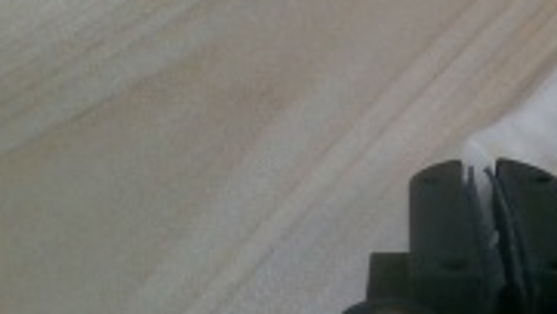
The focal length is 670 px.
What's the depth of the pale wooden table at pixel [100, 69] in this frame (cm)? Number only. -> 13
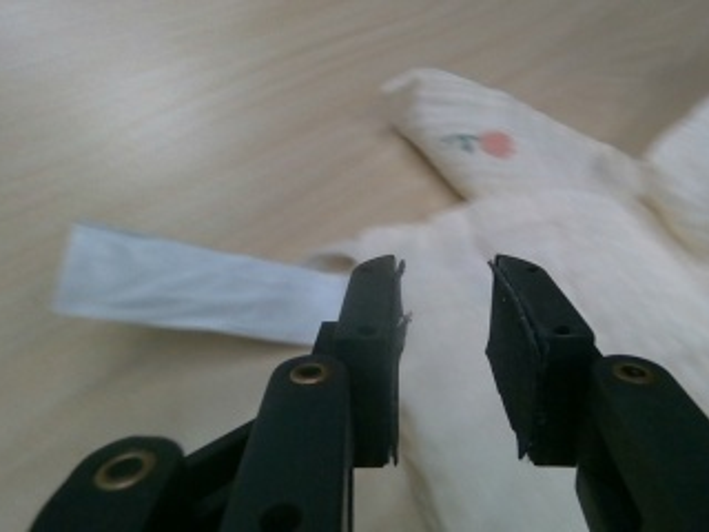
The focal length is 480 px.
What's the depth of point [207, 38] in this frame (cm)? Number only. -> 27
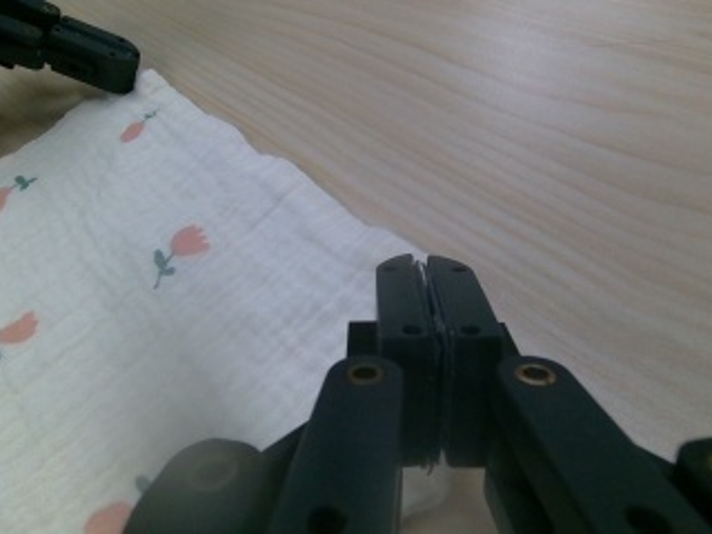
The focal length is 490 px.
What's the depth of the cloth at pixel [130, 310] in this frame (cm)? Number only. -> 18
